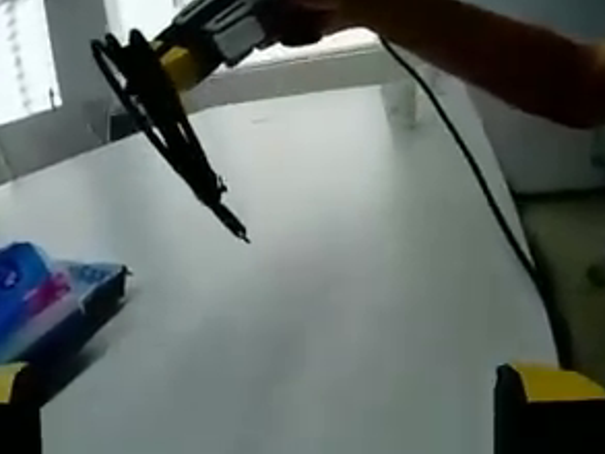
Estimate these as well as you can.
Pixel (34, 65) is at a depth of 297 cm.
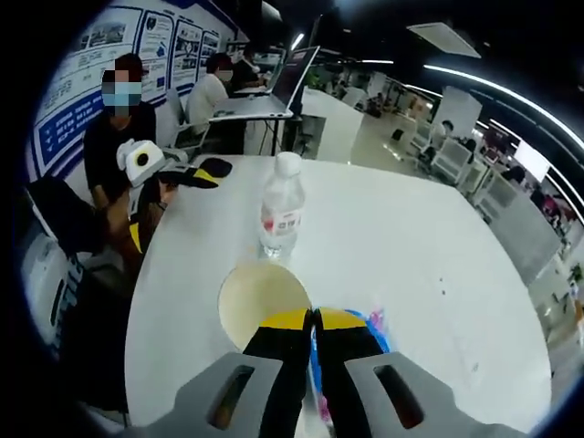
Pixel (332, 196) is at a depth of 49 cm.
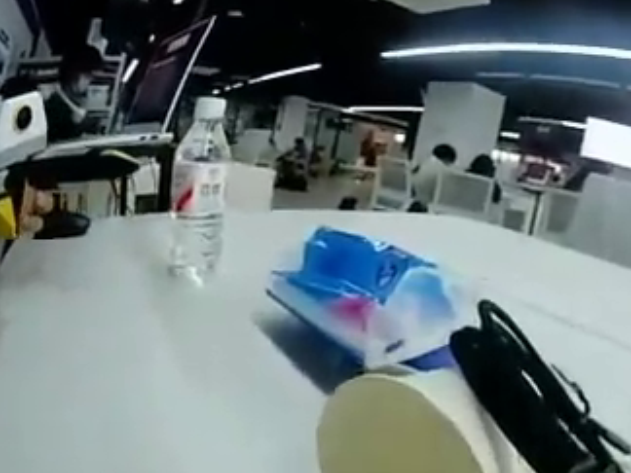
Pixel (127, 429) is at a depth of 19 cm.
